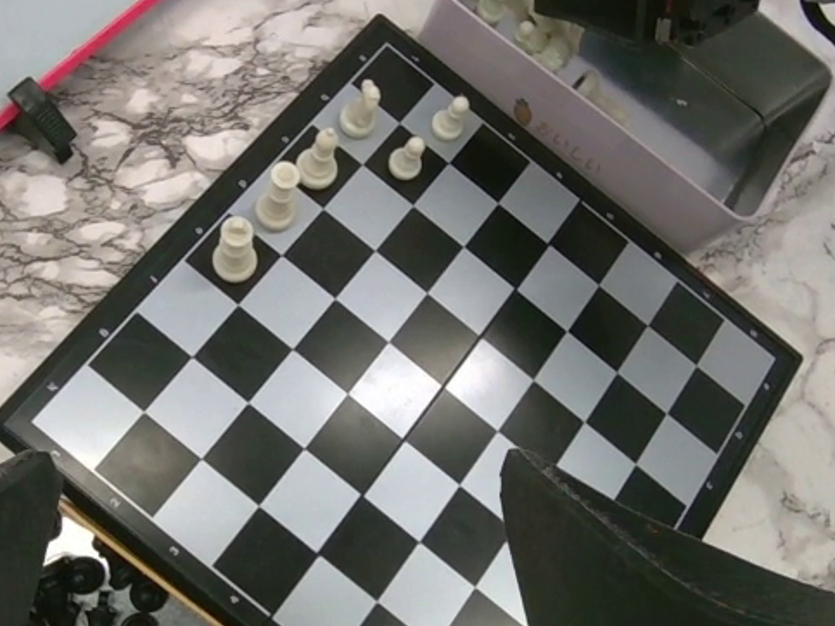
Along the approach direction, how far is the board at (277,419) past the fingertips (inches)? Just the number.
4.5
